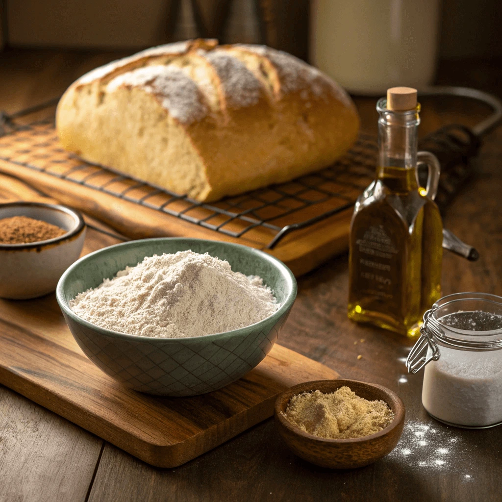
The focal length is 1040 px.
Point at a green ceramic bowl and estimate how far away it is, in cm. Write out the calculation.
Position in the image: (176, 354)
Opposite edges: (65, 319), (283, 323)
Size in pixels = sqrt((283 - 65)**2 + (323 - 319)**2) = 218 px
Physical size ~ 13.7 cm
Depth = focal length * physical size / size in pixels = 1040 * 13.7 / 218 = 65.4 cm
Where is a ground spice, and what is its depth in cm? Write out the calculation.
Position in the image: (338, 414)
Opposite edges: (286, 411), (393, 417)
Size in pixels = sqrt((393 - 286)**2 + (417 - 411)**2) = 107 px
Physical size ~ 6.6 cm
Depth = focal length * physical size / size in pixels = 1040 * 6.6 / 107 = 64.1 cm
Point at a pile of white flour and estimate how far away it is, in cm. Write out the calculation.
Position in the image: (176, 297)
Opposite edges: (69, 302), (271, 294)
Size in pixels = sqrt((271 - 69)**2 + (302 - 294)**2) = 202 px
Physical size ~ 13.1 cm
Depth = focal length * physical size / size in pixels = 1040 * 13.1 / 202 = 67.4 cm
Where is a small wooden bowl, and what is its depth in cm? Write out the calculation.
Position in the image: (341, 446)
Opposite edges: (277, 427), (401, 429)
Size in pixels = sqrt((401 - 277)**2 + (429 - 427)**2) = 124 px
Physical size ~ 7.4 cm
Depth = focal length * physical size / size in pixels = 1040 * 7.4 / 124 = 62.1 cm
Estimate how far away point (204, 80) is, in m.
1.032
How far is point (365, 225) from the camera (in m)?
0.768
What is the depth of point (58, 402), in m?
0.682
